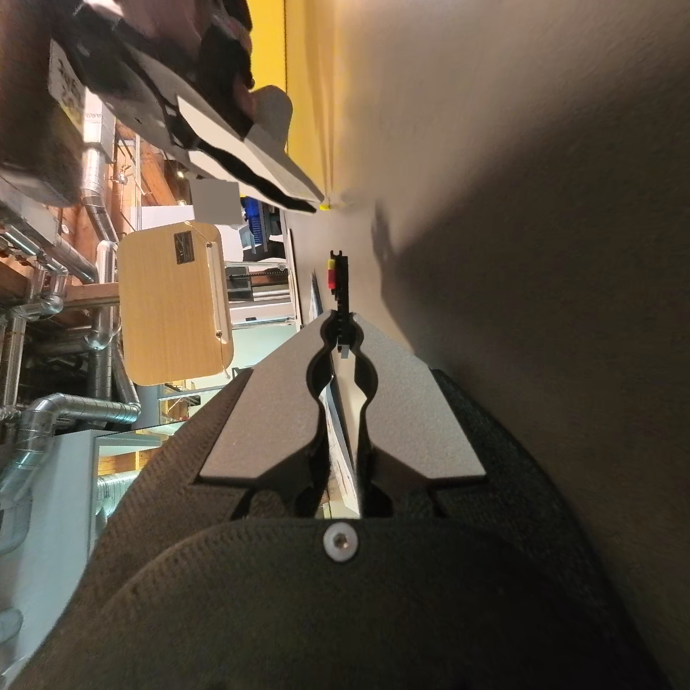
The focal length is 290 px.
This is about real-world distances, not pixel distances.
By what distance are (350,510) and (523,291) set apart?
1.062ft

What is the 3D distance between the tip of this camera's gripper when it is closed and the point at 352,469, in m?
0.176

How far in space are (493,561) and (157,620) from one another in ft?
0.171

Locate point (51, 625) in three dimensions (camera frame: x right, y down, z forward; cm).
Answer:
(-210.1, 200.8, 207.0)

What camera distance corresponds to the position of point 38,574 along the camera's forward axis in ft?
7.033

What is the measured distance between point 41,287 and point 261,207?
87.23 inches

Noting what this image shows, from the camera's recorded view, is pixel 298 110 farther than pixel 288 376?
Yes

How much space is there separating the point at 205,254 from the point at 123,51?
1.627ft

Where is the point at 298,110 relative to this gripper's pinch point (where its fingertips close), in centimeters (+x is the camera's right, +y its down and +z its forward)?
(-5.2, -24.6, 17.0)

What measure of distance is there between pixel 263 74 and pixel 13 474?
10.433 ft

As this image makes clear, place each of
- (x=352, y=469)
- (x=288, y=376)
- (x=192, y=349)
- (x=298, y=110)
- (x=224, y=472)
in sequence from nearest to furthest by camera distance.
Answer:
(x=224, y=472)
(x=288, y=376)
(x=352, y=469)
(x=298, y=110)
(x=192, y=349)

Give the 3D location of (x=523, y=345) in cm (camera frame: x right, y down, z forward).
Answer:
(4.2, 0.0, 6.8)

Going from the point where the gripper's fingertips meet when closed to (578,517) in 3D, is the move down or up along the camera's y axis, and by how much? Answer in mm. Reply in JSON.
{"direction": "down", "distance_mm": 51}

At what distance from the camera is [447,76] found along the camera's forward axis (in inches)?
3.21

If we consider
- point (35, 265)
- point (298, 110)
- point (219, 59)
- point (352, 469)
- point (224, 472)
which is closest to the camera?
point (224, 472)

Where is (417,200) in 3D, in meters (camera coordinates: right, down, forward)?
(0.026, -0.052, 0.105)

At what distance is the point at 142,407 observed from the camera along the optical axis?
373.1cm

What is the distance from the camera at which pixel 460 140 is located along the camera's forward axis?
0.080 metres

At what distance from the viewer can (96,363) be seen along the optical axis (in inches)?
122.44

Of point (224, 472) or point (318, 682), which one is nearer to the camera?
point (318, 682)

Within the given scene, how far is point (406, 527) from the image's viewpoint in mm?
52

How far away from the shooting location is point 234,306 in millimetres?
4676

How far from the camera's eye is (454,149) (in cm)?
8.3

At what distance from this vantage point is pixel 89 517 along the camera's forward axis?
7.586 ft

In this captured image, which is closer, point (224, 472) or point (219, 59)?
point (224, 472)

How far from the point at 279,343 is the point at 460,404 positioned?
4889 millimetres

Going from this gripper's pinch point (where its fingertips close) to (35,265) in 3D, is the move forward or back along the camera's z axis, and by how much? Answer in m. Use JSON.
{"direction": "forward", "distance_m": 2.461}
